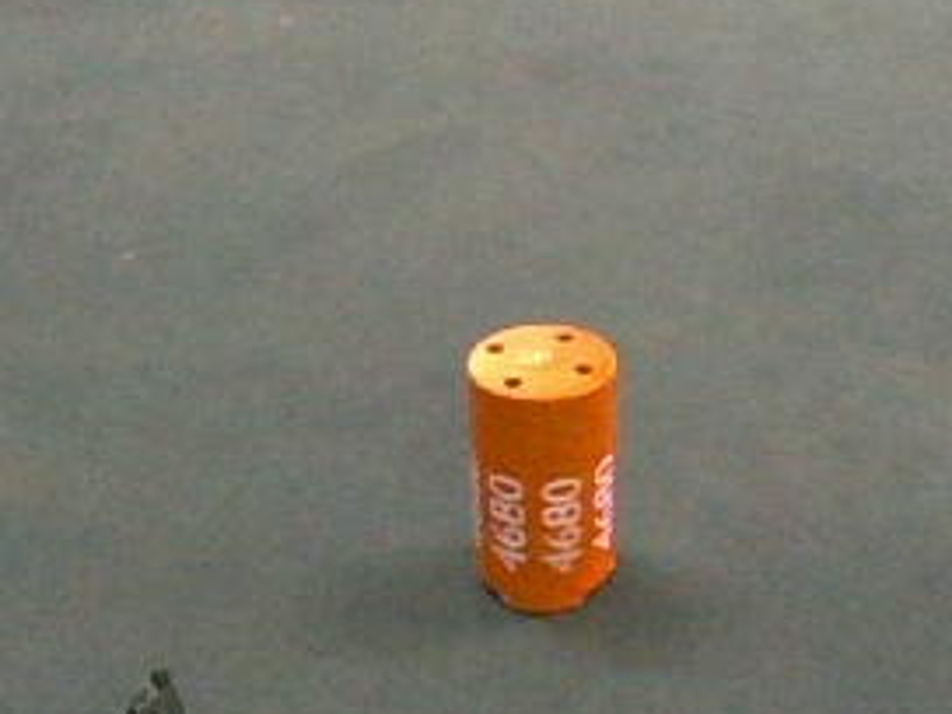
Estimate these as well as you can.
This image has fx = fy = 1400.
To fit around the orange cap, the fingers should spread 1.6 inches.
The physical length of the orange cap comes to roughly 3.5 inches.
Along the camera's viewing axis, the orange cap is 15.8 inches out.
